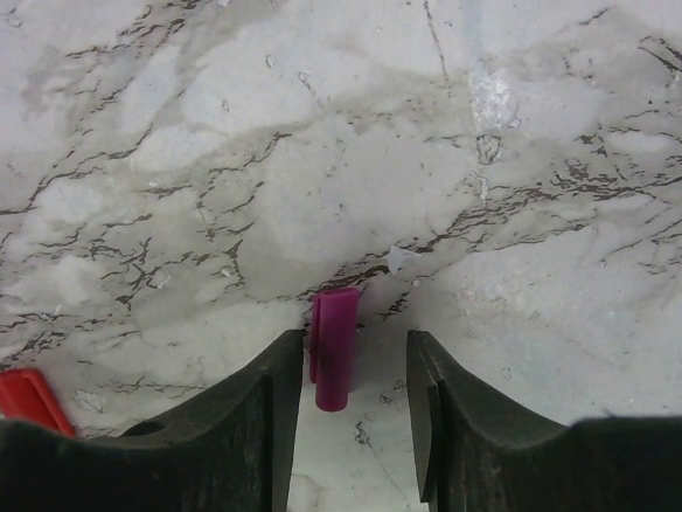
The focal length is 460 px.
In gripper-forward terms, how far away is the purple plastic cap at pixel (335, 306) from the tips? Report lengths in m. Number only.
0.006
